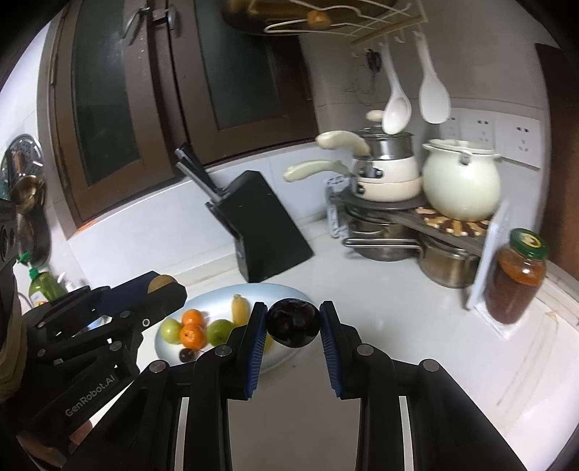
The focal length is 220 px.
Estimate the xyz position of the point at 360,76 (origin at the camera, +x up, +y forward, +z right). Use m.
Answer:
(0.425, 0.407, 0.167)

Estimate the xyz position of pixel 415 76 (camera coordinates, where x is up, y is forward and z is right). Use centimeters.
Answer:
(34.2, 28.8, 24.3)

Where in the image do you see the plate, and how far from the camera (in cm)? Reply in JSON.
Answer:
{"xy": [290, 290], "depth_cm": 41.5}

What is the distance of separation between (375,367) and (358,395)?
12mm

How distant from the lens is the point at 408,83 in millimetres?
315

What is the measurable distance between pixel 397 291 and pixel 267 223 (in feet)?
0.940

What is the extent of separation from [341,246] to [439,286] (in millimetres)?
268

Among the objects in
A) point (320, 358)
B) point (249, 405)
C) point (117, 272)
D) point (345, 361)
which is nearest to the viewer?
point (345, 361)

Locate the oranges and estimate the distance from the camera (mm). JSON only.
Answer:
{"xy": [192, 326], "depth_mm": 343}

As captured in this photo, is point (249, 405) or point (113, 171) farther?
point (113, 171)

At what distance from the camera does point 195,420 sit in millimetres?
45

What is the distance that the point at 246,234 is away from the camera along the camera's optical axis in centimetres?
43.2

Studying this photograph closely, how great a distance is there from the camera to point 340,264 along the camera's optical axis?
1.633ft

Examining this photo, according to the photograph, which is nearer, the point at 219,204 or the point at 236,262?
the point at 219,204

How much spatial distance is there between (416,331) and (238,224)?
36.8cm

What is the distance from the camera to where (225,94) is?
45.2 cm

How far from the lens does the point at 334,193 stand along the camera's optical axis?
1.716 feet

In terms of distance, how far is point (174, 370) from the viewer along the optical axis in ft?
0.221

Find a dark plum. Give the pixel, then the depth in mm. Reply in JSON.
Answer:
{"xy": [293, 322], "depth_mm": 107}

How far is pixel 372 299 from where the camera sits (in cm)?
38.4
